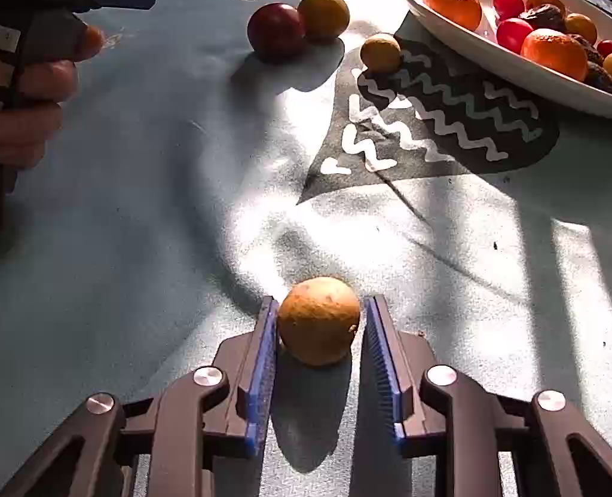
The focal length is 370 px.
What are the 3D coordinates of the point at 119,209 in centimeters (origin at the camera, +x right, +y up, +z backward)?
(-9.0, 1.7, -16.0)

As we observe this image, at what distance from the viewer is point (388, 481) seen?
0.321 ft

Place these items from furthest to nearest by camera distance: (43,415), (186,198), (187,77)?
(187,77) > (186,198) > (43,415)

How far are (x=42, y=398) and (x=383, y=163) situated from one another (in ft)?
0.594

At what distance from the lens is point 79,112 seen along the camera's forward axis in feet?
0.679

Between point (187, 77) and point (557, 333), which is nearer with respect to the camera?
point (557, 333)

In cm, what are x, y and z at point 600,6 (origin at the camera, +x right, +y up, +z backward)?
(45.0, 36.0, -33.0)

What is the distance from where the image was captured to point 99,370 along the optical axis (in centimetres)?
11.9

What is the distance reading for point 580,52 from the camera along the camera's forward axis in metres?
0.150

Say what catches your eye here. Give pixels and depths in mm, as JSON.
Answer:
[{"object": "plum", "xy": [275, 31], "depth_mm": 200}, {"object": "small tan-orange fruit", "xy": [319, 328], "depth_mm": 108}]

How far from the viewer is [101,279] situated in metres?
0.141

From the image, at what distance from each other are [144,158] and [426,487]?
0.631 feet

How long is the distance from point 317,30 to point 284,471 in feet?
0.822

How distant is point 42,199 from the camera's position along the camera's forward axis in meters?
0.167

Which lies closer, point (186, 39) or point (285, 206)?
point (285, 206)

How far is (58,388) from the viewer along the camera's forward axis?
0.110 meters

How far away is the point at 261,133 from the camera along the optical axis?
18.2cm

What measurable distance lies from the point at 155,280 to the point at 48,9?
0.429 feet
